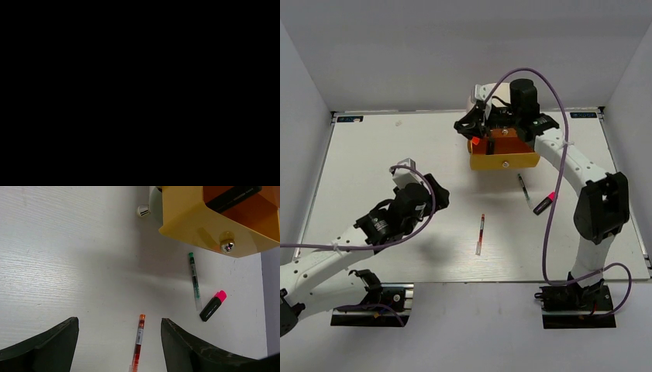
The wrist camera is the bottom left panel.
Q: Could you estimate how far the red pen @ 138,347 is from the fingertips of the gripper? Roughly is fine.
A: The gap is 214 mm.
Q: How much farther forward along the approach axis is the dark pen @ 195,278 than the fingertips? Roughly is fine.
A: That'd be 246 mm.
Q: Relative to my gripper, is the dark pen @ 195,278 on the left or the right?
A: Pretty sure it's right.
